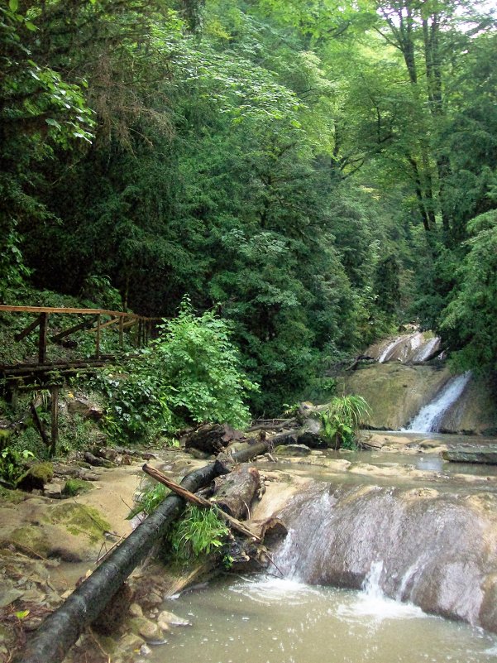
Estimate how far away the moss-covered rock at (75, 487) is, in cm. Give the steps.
Edges: (61, 493), (92, 483)
Physical size ≈ 37.8 cm
Size in pixels = √((92 - 61)² + (493 - 483)²) = 33 px
Focal length ≈ 540 px
Depth = focal length · physical size / size in pixels = 540 · 37.8 / 33 = 618.5 cm
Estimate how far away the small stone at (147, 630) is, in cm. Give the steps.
Edges: (132, 618), (162, 639)
Physical size ≈ 28.0 cm
Size in pixels = √((162 - 132)² + (639 - 618)²) = 37 px
Depth = focal length · physical size / size in pixels = 540 · 28.0 / 37 = 408.6 cm
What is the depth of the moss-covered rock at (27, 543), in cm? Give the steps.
Edges: (8, 542), (48, 542)
Physical size ≈ 36.8 cm
Size in pixels = 48 - 8 = 40 px
Depth = focal length · physical size / size in pixels = 540 · 36.8 / 40 = 496.8 cm
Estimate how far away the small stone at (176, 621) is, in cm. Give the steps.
Edges: (157, 624), (188, 620)
Physical size ≈ 24.9 cm
Size in pixels = √((188 - 157)² + (624 - 620)²) = 31 px
Depth = focal length · physical size / size in pixels = 540 · 24.9 / 31 = 433.7 cm
